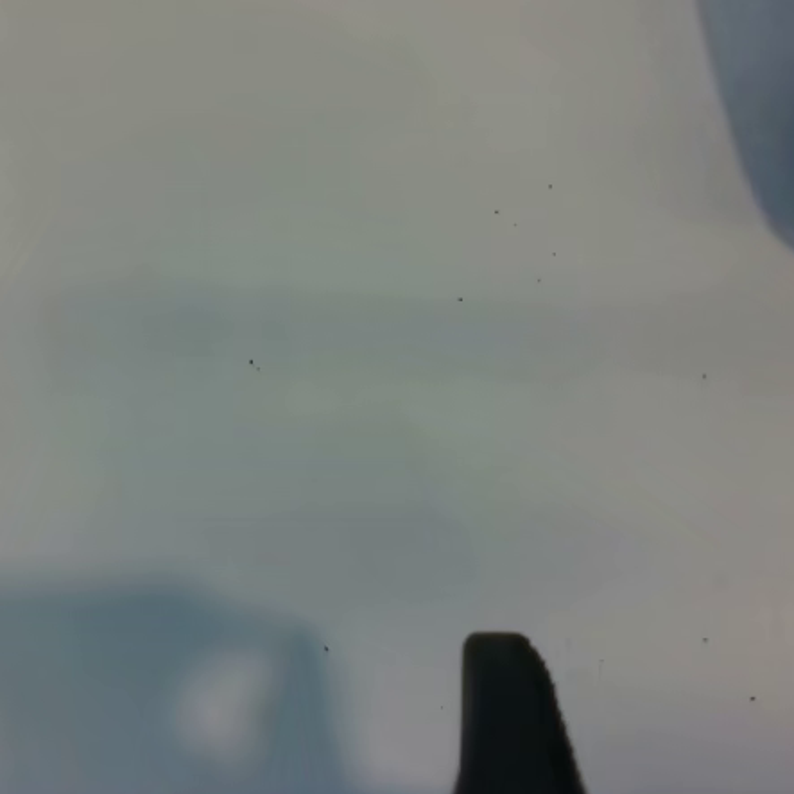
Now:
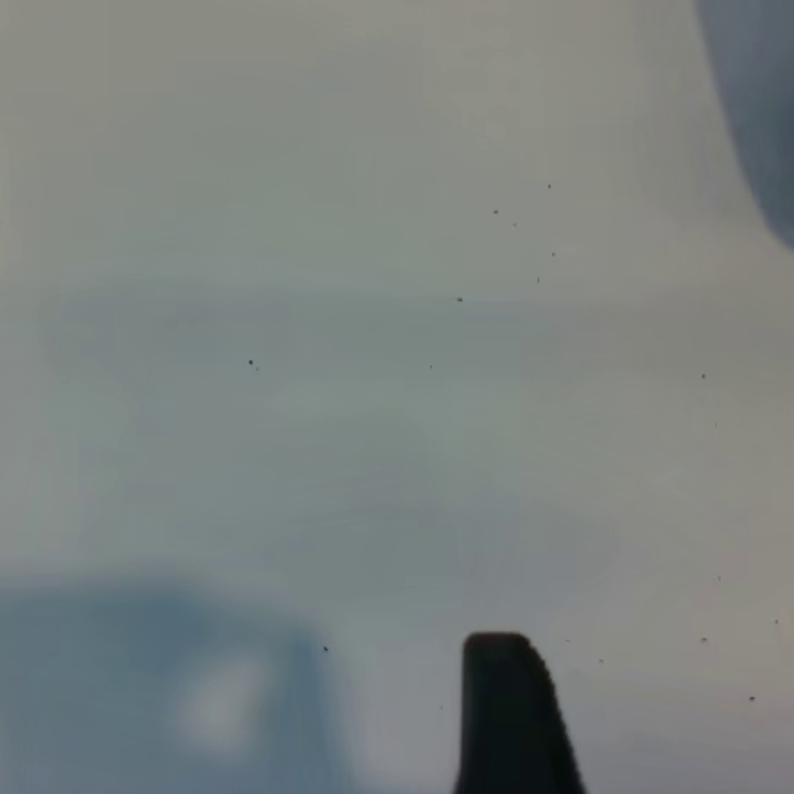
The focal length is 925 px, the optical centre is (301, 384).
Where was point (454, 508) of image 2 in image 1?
[454, 509]
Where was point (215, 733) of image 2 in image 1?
[215, 735]
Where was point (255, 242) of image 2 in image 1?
[255, 242]
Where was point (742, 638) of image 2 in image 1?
[742, 640]
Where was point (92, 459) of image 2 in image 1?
[92, 460]
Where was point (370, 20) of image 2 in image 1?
[370, 19]
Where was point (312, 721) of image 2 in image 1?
[312, 722]
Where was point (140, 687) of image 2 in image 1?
[140, 688]
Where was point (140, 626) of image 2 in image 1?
[140, 627]
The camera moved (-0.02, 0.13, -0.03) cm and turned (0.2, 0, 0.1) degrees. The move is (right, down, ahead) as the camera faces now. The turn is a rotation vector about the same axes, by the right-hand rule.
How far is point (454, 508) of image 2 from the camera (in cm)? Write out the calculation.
In image 1: (454, 509)
Lens distortion: small
Without the rotation = (454, 509) rotated by (-0.2, 0, -0.1) degrees = (454, 512)
Shift in y = 512 - 508 = 4 px, too small to triangulate
Estimated depth ≈ 33.6 cm
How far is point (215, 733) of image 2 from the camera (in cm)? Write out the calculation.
In image 1: (215, 735)
Lens distortion: small
Without the rotation = (215, 735) rotated by (-0.2, 0, -0.1) degrees = (216, 739)
Shift in y = 739 - 733 = 6 px, too small to triangulate
Estimated depth ≈ 29.7 cm
